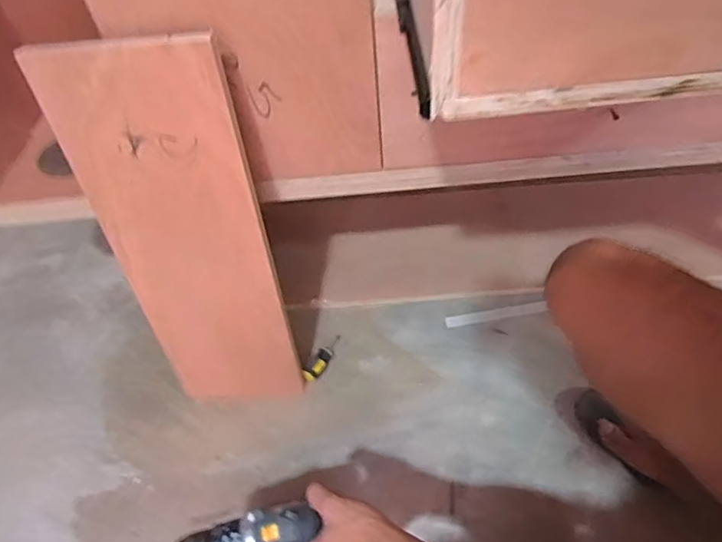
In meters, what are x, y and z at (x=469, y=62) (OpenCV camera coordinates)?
(0.074, -0.142, 0.352)

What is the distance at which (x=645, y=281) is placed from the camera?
17.41 inches

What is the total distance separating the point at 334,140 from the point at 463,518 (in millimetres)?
552

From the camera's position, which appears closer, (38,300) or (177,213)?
(177,213)

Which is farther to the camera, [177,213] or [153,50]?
[177,213]

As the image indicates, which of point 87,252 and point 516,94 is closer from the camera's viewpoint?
point 516,94

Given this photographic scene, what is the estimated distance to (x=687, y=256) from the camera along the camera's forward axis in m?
0.98

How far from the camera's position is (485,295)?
96.3 cm

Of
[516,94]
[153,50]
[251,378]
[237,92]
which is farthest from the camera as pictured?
[251,378]

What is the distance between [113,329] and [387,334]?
20.91 inches

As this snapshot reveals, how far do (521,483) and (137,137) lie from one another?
2.277 feet

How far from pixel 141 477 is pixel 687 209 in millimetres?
1125

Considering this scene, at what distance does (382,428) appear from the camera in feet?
2.73

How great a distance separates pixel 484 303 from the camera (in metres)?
0.96

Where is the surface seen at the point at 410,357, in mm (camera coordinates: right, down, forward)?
(87, 152, 911)

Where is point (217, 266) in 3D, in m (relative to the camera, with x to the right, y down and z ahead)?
(-0.197, -0.006, 0.710)

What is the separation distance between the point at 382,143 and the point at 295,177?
0.13 meters

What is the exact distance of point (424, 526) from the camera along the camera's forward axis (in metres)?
0.72

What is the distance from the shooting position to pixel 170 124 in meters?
0.57

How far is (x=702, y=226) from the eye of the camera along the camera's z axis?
40.32 inches

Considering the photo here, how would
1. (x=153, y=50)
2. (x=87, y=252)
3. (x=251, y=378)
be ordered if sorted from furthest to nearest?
(x=87, y=252), (x=251, y=378), (x=153, y=50)

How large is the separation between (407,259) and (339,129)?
0.40 meters

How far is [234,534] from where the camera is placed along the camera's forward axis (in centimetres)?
55.1
